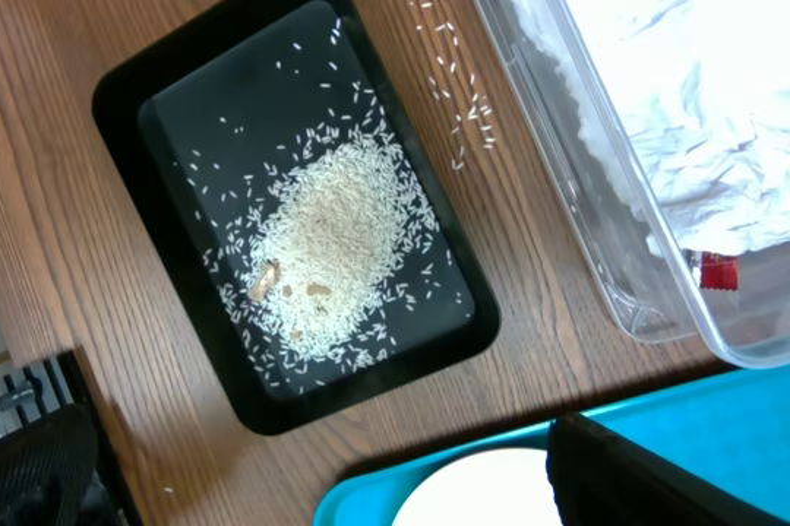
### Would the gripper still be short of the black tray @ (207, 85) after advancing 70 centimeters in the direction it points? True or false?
false

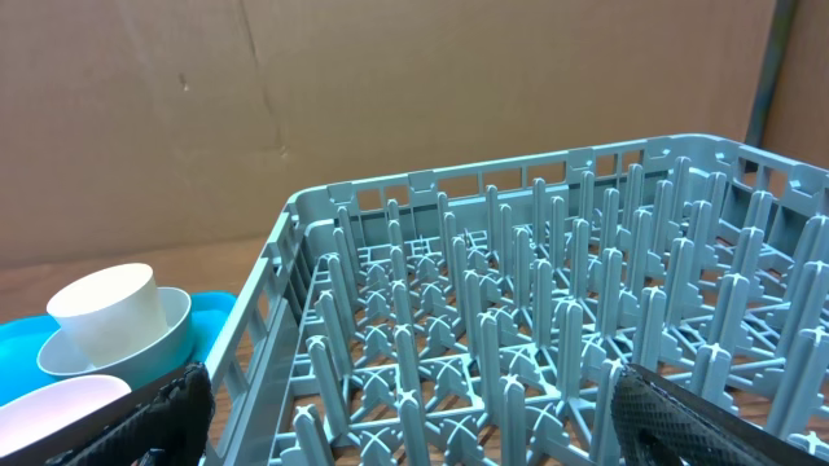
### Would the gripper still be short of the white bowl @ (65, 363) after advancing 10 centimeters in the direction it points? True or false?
true

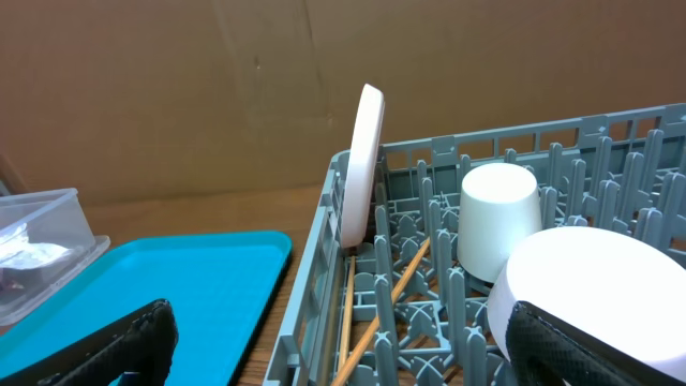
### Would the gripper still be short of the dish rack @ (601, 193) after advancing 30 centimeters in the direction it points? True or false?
false

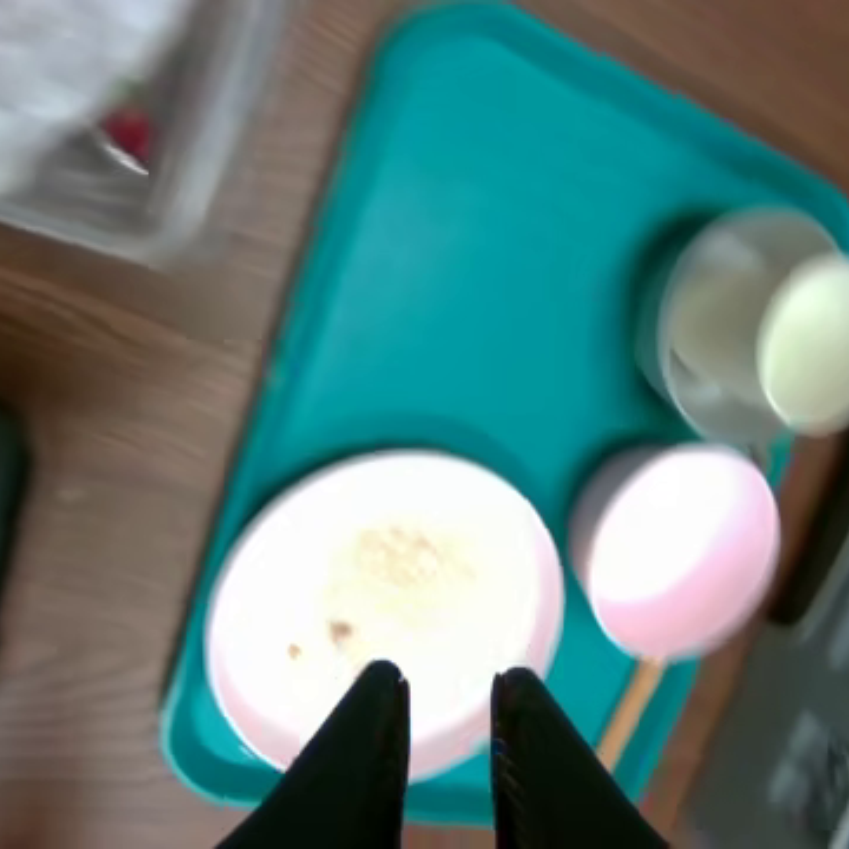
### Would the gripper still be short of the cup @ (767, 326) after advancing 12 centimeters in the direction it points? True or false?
true

